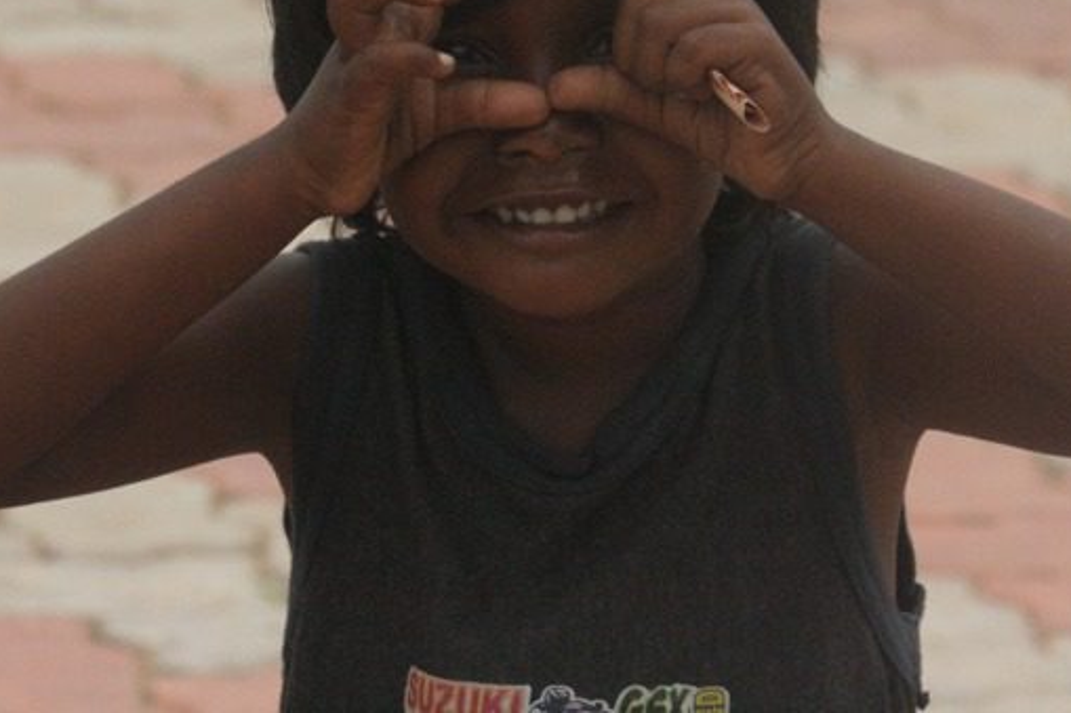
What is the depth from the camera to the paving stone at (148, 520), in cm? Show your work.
Edge pixels: (10, 527), (249, 509)
Actual size across the view ≈ 25.4 cm
Apparent size = sqrt((249 - 10)^2 + (527 - 509)^2) = 240 px
Focal length ≈ 7110 px
Distance from the camera = focal length * actual size / apparent size = 7110 * 25.4 / 240 = 752.5 cm
